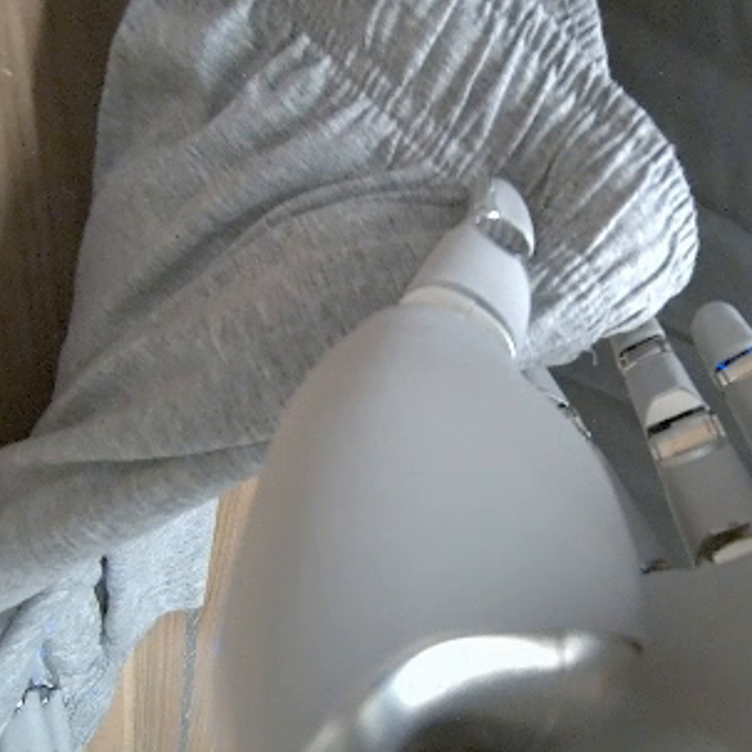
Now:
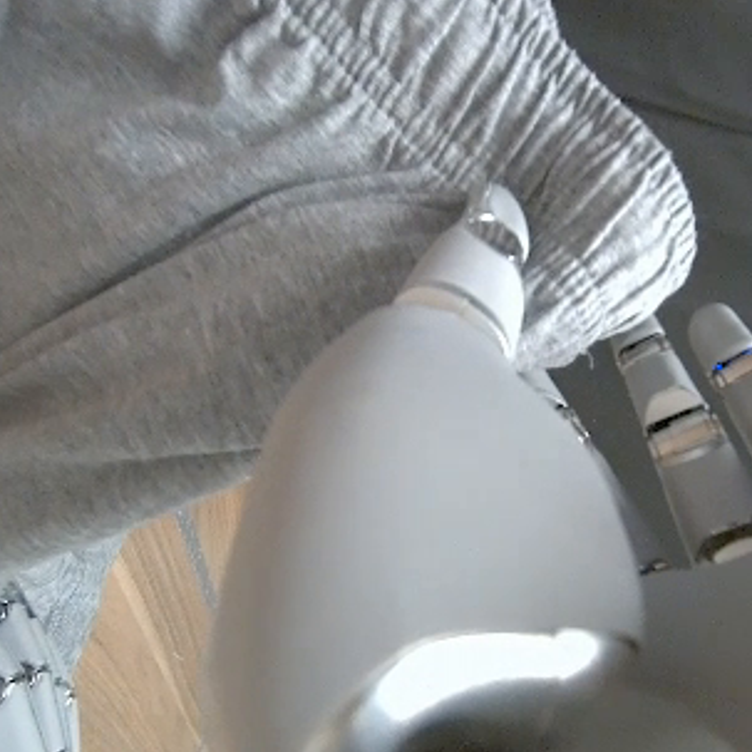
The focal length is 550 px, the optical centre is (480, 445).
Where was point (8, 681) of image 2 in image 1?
out of view
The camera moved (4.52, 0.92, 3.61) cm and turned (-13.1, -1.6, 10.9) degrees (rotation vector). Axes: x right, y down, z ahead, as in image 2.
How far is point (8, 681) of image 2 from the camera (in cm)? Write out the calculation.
Same point in image 1: out of view, so can't triangulate
Depth by eye ≈ 24.3 cm
